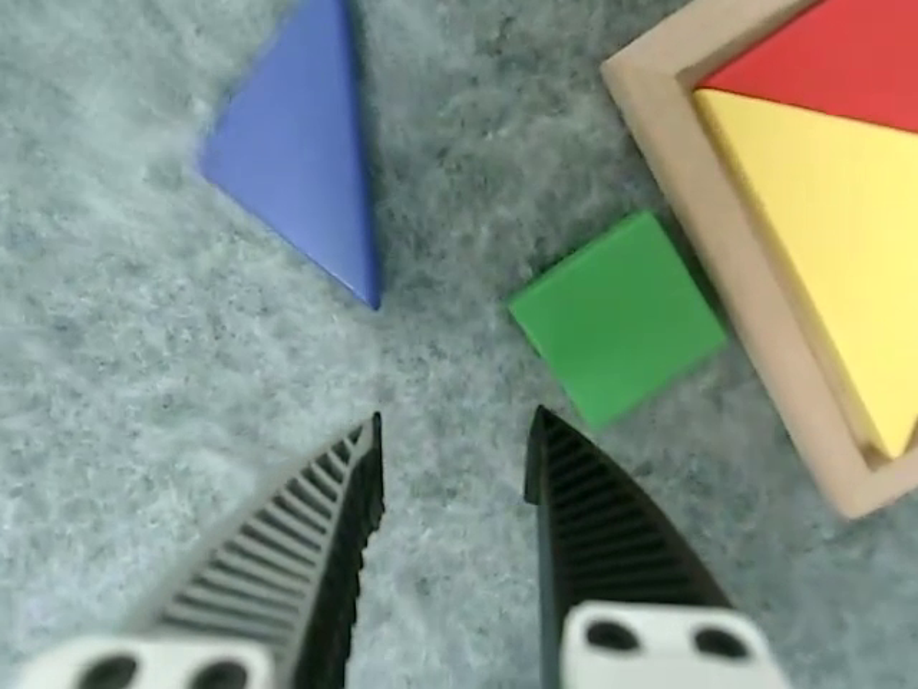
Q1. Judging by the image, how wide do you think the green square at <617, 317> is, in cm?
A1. Something like 4.1 cm.

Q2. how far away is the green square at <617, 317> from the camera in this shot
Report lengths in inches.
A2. It's about 5.5 in away.

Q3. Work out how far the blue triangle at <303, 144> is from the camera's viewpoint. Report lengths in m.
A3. Depth: 0.130 m.

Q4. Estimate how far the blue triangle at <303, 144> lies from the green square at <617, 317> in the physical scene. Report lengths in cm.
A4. Just about 7.5 cm.

